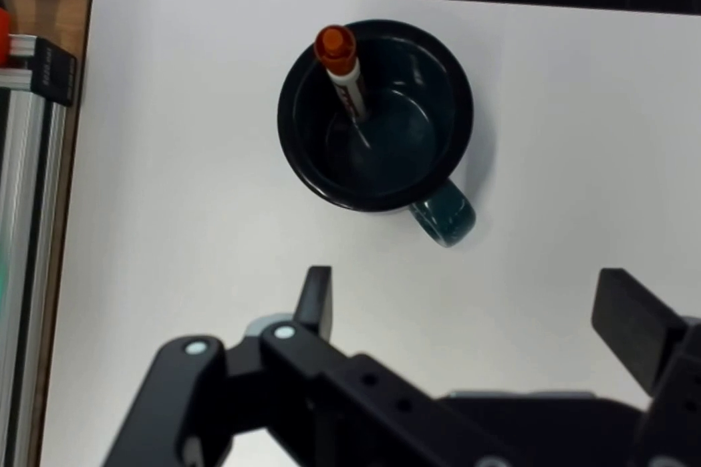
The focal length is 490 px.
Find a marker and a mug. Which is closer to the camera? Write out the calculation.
Marker: pixel (335, 47), depth ≈ 22.0 cm
Mug: pixel (376, 164), depth ≈ 34.0 cm
Comparison: 22.0 < 34.0
Answer: marker
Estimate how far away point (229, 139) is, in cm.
35.7
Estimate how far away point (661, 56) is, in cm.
34.7
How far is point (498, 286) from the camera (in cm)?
34.5
